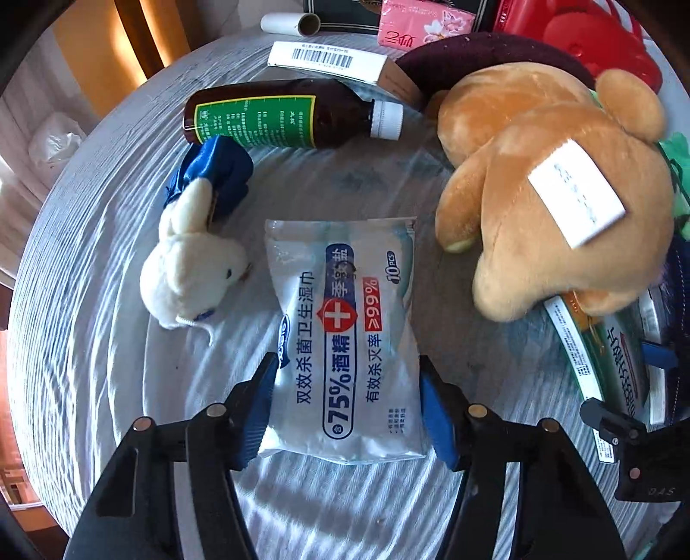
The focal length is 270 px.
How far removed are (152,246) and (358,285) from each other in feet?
0.553

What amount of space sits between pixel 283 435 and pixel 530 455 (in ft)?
0.301

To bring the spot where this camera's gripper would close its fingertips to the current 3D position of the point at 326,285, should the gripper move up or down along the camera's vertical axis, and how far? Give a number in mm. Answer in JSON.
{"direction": "up", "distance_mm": 36}

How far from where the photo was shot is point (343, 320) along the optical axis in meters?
0.112

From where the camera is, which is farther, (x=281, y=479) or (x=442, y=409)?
(x=281, y=479)

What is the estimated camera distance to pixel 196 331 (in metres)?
0.149

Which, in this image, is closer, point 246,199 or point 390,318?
point 390,318

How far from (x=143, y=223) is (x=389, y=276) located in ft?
0.670

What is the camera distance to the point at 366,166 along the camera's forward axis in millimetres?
187

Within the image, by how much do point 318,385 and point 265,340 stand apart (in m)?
0.060

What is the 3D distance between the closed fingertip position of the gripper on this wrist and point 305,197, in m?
0.112

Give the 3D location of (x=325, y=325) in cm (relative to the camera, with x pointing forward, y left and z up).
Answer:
(11.0, 0.8, -1.6)

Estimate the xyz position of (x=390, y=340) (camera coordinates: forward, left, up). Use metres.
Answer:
(0.110, -0.019, -0.022)

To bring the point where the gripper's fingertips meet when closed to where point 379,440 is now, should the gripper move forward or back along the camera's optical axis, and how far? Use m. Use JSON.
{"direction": "back", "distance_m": 0.036}

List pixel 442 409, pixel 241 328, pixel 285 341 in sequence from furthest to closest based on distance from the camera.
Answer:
1. pixel 241 328
2. pixel 285 341
3. pixel 442 409

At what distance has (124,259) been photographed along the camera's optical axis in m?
0.164

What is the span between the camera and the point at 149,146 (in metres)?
0.209

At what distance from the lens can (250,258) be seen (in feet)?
0.536

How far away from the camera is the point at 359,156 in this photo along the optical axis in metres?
0.190

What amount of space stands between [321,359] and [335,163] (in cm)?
14.9

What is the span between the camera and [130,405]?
0.418 ft

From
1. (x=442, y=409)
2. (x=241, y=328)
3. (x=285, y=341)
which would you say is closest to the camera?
(x=442, y=409)

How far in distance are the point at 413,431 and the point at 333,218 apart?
0.445 feet

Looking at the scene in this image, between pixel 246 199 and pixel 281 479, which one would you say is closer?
pixel 281 479

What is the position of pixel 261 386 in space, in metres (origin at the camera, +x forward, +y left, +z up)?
(0.089, 0.030, -0.036)

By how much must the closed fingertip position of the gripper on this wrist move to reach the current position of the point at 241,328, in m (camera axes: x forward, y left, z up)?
(0.020, 0.062, 0.010)

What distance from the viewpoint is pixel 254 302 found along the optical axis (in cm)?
15.5
